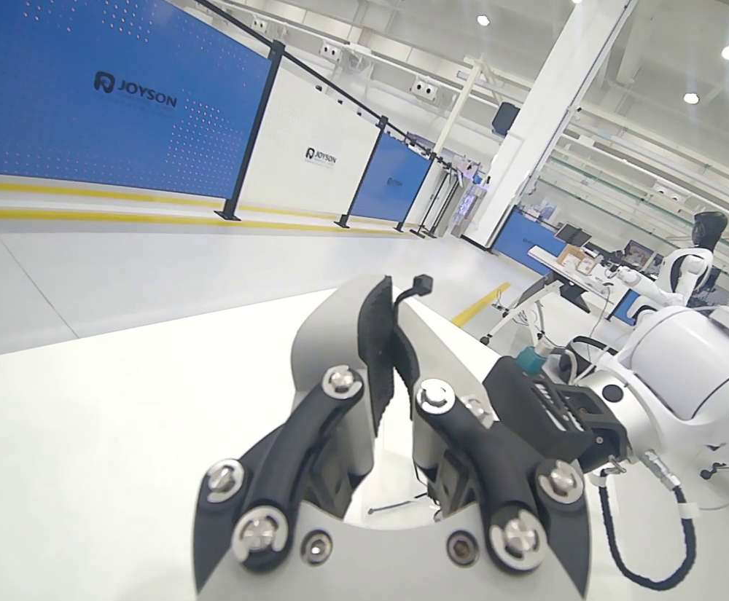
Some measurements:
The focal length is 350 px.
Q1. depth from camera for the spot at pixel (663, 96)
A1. 4.20 metres

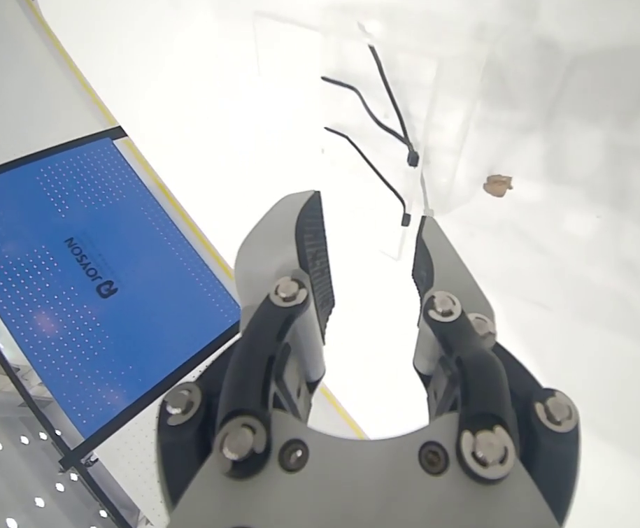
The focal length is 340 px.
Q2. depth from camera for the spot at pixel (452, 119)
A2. 0.14 metres

